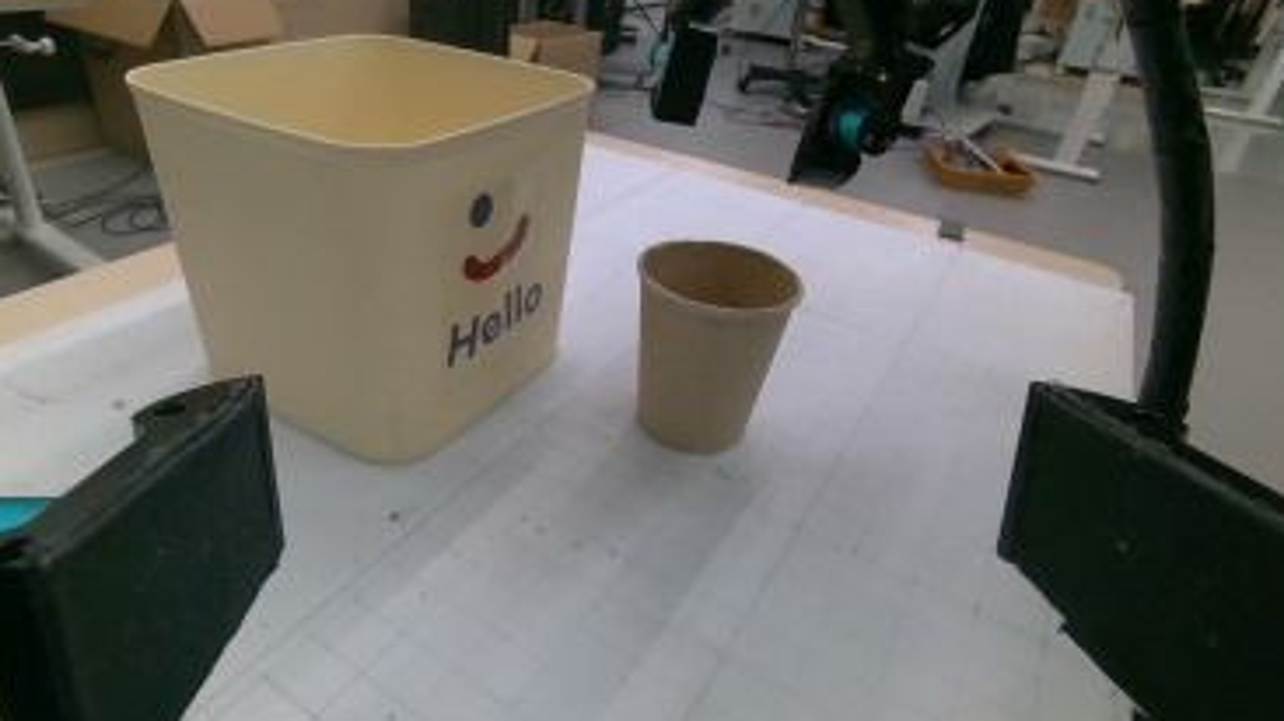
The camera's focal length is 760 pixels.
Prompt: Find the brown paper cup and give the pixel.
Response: column 715, row 348

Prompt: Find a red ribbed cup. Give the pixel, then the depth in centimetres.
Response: There isn't a red ribbed cup in this view.

